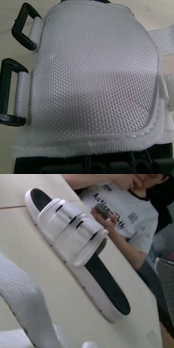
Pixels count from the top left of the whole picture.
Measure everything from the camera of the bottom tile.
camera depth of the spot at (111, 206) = 106 centimetres
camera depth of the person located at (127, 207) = 109 centimetres
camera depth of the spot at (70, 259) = 35 centimetres
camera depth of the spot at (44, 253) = 33 centimetres
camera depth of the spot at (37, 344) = 8 centimetres
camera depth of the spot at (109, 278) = 41 centimetres
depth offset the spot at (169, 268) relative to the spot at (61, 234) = -25 centimetres
